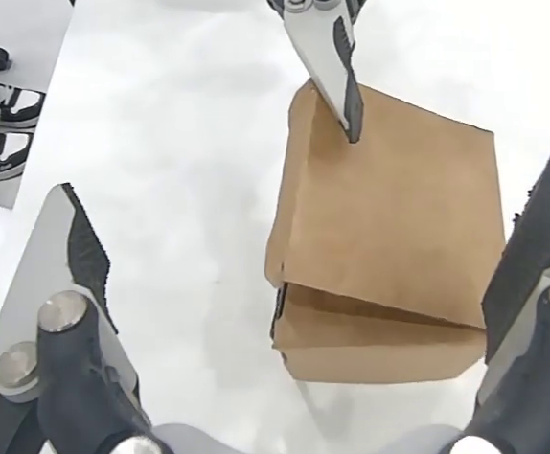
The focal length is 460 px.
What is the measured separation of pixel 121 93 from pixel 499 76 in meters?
0.266

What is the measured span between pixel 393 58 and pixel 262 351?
208 millimetres

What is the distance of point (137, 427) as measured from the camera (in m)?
0.075

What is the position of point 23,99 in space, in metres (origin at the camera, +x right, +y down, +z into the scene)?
(-0.549, -0.268, 1.003)

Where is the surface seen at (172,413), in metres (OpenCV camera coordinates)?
(-0.049, 0.086, 0.242)

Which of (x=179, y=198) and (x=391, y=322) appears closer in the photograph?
(x=391, y=322)

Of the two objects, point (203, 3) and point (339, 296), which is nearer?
point (339, 296)

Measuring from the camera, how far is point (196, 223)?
280mm

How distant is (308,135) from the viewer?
0.504 feet

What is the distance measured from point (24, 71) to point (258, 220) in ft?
3.640

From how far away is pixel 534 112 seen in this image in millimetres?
278

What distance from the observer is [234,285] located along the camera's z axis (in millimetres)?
263

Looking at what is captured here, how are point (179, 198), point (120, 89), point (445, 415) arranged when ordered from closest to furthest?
point (445, 415), point (179, 198), point (120, 89)

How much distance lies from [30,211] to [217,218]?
0.116 meters

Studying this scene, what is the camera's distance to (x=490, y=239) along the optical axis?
0.162 metres

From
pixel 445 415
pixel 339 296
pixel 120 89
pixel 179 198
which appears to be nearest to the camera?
pixel 339 296

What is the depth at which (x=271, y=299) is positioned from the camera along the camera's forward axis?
0.257 m

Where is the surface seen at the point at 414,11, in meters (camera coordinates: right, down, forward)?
(0.103, -0.162, 0.328)

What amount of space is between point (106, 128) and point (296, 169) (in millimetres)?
209

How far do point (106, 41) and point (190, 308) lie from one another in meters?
0.223

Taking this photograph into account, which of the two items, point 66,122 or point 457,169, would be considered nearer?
point 457,169

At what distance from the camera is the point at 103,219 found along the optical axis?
0.289 metres

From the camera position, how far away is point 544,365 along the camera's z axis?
2.80 inches
